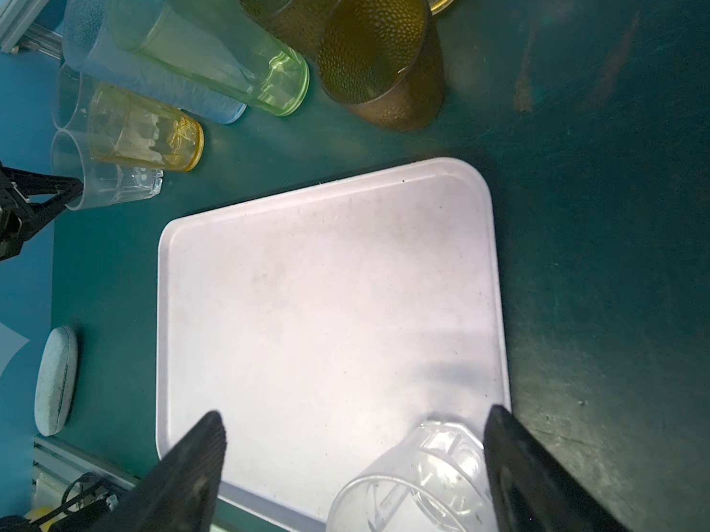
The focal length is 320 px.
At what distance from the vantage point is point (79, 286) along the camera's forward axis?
53.4 cm

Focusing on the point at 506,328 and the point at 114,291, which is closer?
the point at 506,328

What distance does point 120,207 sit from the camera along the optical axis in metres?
0.47

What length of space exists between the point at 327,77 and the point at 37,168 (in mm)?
717

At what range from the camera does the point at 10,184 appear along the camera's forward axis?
292 mm

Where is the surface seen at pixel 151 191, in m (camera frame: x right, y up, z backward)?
(-0.270, 0.094, -0.416)

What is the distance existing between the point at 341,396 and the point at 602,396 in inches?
6.91

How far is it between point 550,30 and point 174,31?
0.24 meters

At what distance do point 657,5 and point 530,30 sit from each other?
0.207ft

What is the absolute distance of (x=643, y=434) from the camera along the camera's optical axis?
0.600ft

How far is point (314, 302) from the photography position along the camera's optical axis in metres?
0.29

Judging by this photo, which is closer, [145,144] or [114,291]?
[145,144]

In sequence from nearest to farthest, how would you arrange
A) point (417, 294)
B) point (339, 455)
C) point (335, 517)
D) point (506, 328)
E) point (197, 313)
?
point (335, 517)
point (506, 328)
point (417, 294)
point (339, 455)
point (197, 313)

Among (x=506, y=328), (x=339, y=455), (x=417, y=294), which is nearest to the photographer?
(x=506, y=328)

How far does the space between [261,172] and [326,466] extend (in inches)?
10.35

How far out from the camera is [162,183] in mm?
418

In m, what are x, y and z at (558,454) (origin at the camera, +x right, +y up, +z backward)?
(0.121, -0.104, -0.202)

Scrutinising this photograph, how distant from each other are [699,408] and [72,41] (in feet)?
1.55

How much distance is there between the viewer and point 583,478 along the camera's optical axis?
7.73 inches

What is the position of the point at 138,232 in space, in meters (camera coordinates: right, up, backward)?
(-0.305, 0.046, -0.446)

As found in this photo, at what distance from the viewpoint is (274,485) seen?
30.9cm

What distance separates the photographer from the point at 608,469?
0.625ft
